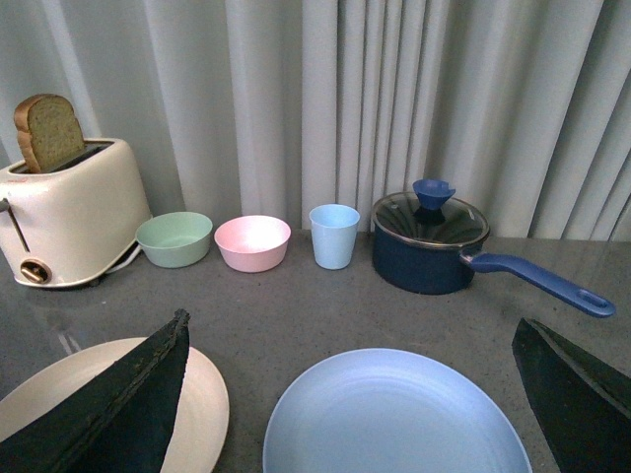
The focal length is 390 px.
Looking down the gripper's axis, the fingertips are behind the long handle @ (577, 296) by 10.0 in.
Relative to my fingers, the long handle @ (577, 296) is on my right.
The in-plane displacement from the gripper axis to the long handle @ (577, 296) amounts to 10.5 in to the right and 7.4 in down.
